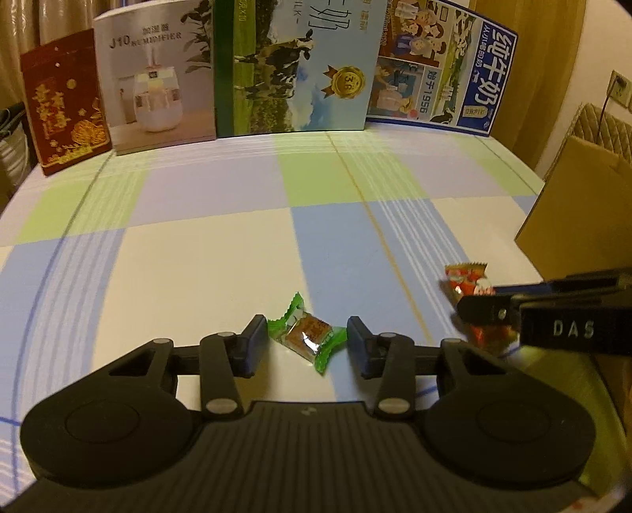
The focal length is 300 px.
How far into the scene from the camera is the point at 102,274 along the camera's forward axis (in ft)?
0.592

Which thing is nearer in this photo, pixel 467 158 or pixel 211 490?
pixel 211 490

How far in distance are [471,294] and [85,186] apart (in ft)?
1.213

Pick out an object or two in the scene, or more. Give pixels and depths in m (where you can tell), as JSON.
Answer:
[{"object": "checked tablecloth", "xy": [198, 257], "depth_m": 0.203}, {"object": "red candy", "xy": [466, 276], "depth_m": 0.178}, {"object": "humidifier box", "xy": [158, 79], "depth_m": 0.250}, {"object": "red box", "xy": [63, 111]}, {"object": "green-wrapped candy", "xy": [306, 336], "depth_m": 0.158}]

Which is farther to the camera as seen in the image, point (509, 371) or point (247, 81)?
point (247, 81)

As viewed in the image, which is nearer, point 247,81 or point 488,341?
point 488,341

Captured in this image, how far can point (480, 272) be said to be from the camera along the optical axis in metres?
0.178

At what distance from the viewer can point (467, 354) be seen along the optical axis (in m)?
0.082

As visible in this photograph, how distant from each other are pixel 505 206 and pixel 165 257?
1.173ft

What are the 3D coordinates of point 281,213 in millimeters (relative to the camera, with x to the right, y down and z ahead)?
(-23, -31, 243)

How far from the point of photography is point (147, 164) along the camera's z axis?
282 millimetres

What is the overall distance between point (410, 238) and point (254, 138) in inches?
8.59

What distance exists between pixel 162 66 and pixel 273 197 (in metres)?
0.194

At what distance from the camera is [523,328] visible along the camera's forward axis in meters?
0.108

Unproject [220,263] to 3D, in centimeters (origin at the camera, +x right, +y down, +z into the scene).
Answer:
(-6.2, 0.9, 20.1)

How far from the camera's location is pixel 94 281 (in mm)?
175

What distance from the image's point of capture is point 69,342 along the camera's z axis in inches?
5.50

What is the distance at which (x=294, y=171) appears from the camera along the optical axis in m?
0.290
